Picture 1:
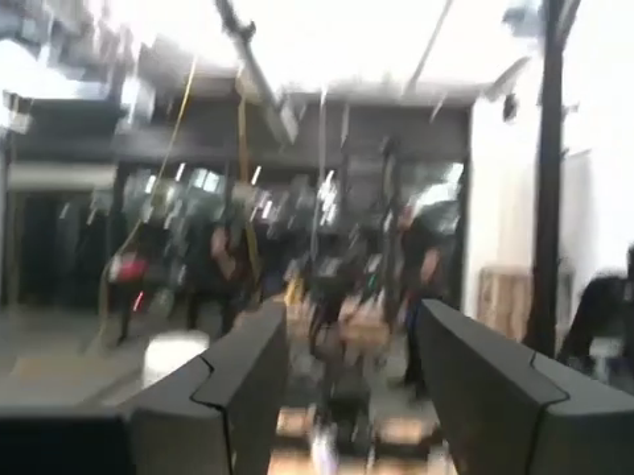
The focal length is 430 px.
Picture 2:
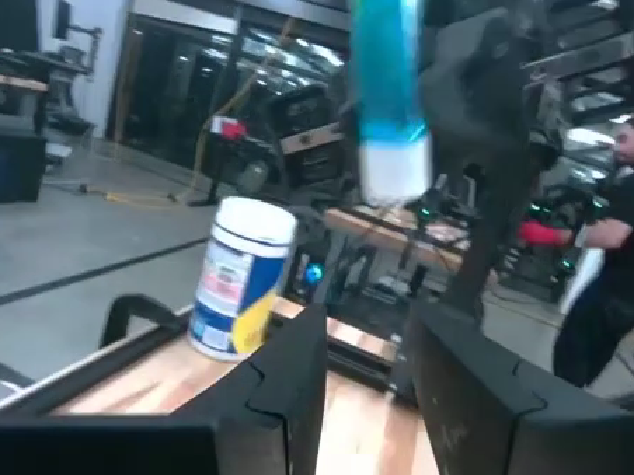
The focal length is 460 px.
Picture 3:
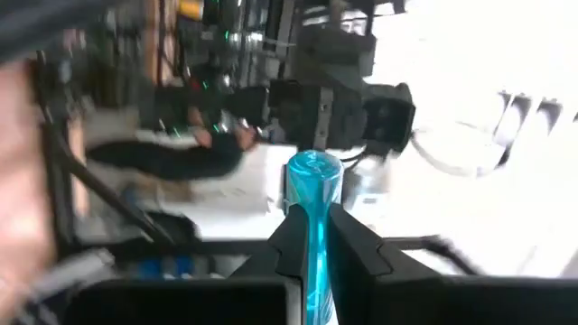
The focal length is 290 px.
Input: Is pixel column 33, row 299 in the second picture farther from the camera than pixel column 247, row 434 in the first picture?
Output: yes
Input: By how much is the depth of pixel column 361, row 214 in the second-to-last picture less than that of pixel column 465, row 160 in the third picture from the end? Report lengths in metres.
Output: 2.87 metres
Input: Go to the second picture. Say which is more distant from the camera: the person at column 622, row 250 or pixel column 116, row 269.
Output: pixel column 116, row 269
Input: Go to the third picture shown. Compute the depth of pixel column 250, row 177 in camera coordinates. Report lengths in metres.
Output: 4.99 metres
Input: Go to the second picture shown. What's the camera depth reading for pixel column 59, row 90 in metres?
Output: 4.58 metres
